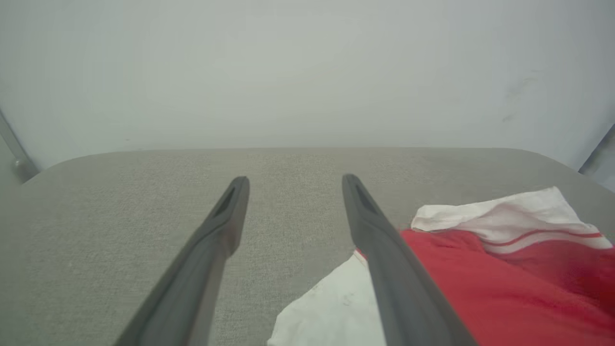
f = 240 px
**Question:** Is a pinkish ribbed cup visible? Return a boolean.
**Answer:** false

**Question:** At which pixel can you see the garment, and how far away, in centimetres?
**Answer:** column 480, row 288, 20.6 centimeters

